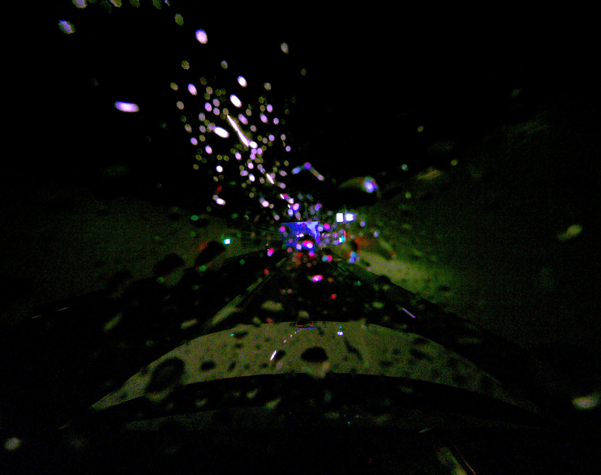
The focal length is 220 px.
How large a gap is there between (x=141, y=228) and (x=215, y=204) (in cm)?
711

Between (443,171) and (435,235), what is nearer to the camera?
(443,171)

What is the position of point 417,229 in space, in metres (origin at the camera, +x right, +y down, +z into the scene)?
(2.78, -0.17, 5.53)

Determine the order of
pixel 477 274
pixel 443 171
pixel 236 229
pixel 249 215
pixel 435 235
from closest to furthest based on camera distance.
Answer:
pixel 477 274 → pixel 443 171 → pixel 435 235 → pixel 236 229 → pixel 249 215

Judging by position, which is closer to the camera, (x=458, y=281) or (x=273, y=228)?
(x=458, y=281)

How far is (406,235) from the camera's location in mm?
6205

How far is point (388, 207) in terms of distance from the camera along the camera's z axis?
24.2 feet

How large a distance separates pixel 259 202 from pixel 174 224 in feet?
37.0

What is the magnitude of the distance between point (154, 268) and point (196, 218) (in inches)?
167

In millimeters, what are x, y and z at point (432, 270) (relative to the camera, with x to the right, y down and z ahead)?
(2839, 740, 4981)

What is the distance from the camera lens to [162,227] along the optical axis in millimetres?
9734

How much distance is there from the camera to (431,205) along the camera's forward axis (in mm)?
4919

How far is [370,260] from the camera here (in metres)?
9.61

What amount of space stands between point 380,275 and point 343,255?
27.0 feet

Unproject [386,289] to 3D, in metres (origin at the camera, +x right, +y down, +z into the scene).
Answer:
(2.27, 1.47, 6.25)

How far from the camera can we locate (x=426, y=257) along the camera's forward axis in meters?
5.22

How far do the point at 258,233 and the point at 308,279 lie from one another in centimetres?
2039

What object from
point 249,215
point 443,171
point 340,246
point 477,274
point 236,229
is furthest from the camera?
point 249,215

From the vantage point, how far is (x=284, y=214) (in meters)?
32.6

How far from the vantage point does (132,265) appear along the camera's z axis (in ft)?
26.5

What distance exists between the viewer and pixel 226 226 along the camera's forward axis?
17631 millimetres

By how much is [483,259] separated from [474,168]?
1461mm

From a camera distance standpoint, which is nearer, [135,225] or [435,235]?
[435,235]
